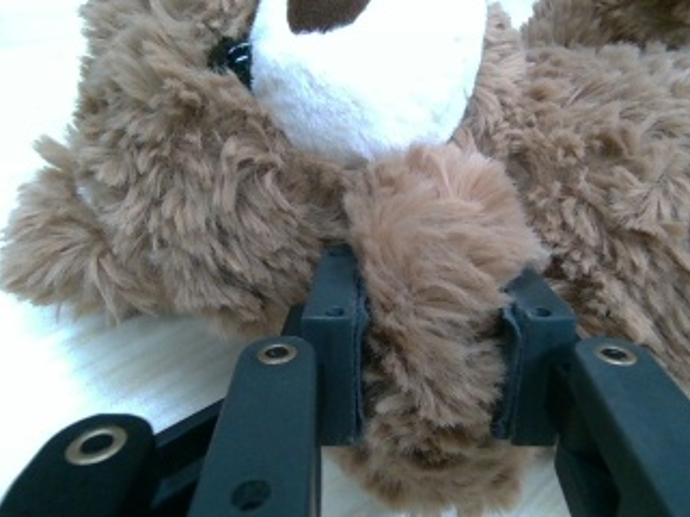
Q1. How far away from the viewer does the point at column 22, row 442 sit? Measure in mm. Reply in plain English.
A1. Looks like 136 millimetres.

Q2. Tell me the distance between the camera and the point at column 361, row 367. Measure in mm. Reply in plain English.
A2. The point at column 361, row 367 sits about 82 millimetres away.

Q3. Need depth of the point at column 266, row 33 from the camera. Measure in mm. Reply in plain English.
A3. About 101 millimetres from the camera.

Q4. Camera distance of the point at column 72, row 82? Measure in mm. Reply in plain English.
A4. Approximately 226 millimetres.

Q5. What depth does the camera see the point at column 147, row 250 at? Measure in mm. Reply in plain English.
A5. I'd say 113 millimetres.

